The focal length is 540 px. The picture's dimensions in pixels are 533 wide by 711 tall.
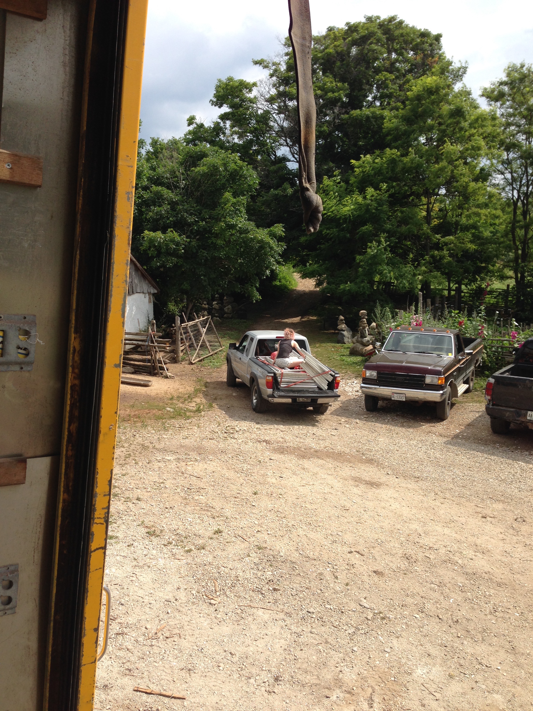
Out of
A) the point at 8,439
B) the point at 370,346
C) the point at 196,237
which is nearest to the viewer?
the point at 8,439

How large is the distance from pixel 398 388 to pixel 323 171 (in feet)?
68.4

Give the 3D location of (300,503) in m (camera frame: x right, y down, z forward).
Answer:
(0.41, 1.81, 6.60)

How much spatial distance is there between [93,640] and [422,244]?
25.6m

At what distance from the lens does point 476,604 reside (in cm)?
461

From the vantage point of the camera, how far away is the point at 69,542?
5.77ft

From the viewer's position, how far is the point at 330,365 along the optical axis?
662 inches

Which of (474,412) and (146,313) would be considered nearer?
(474,412)

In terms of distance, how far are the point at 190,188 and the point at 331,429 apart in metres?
15.3

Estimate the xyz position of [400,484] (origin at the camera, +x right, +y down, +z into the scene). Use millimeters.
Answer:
(1860, 1784, 7469)

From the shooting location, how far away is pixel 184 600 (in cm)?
445

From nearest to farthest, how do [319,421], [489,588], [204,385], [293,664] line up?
1. [293,664]
2. [489,588]
3. [319,421]
4. [204,385]

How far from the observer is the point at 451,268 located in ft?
77.8

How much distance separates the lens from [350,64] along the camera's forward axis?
29734mm

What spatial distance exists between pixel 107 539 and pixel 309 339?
21.9m

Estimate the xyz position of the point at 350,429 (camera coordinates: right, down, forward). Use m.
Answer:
(1.59, 1.40, 10.23)

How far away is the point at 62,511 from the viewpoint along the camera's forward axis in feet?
5.71

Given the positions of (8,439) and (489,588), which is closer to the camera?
(8,439)

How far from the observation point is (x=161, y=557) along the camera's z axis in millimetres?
5109

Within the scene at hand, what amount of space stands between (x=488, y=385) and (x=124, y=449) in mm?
6192

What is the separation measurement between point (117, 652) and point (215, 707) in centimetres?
84

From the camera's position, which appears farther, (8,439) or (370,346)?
(370,346)

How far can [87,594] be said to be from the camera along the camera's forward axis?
70.0 inches
